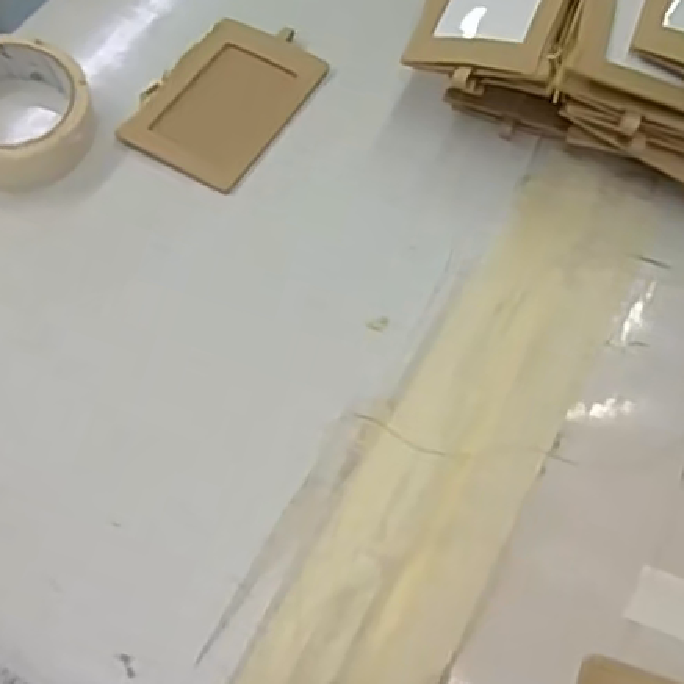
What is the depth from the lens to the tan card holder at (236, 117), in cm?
51.5
